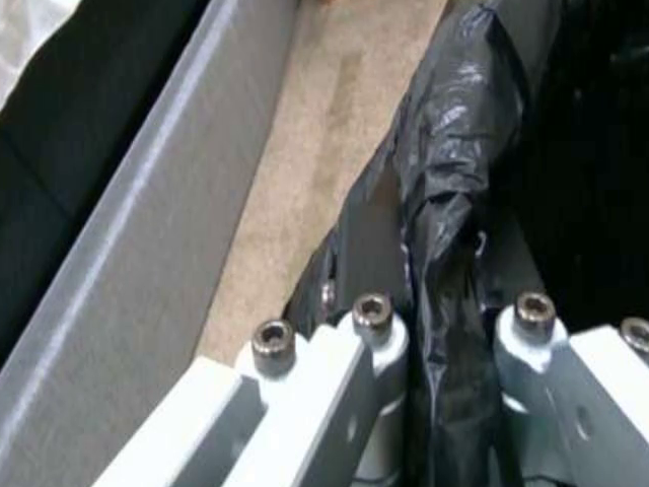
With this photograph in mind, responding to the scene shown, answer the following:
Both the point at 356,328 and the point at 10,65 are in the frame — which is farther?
the point at 10,65

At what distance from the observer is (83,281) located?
1.731ft

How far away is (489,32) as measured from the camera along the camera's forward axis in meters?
0.114

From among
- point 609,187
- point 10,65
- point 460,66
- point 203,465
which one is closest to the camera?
point 203,465

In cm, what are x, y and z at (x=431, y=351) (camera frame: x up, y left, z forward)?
(-1.5, -2.0, 9.2)

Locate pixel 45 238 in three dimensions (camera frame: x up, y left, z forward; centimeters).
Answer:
(0.5, 28.6, 53.8)

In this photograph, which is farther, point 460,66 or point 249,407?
point 460,66

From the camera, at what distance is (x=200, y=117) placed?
710 millimetres

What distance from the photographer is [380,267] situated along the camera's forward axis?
0.105 m

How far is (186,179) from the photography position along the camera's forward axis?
0.673 metres

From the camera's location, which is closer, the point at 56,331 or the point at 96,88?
the point at 56,331

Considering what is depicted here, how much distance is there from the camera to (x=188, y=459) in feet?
0.241

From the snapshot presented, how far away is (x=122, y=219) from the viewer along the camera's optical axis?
22.50 inches

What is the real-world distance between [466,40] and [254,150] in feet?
2.444

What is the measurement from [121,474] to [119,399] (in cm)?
52.5

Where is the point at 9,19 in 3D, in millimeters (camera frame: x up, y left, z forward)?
(153, 285, 466)

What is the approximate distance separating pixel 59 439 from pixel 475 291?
48.9 cm

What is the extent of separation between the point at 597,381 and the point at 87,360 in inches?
20.78

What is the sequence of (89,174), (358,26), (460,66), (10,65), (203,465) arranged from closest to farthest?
(203,465), (460,66), (10,65), (89,174), (358,26)

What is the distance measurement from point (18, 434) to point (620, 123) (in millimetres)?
486

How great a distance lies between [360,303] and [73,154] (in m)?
0.563

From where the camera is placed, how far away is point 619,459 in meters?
0.070

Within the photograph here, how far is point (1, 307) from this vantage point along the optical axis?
0.493m
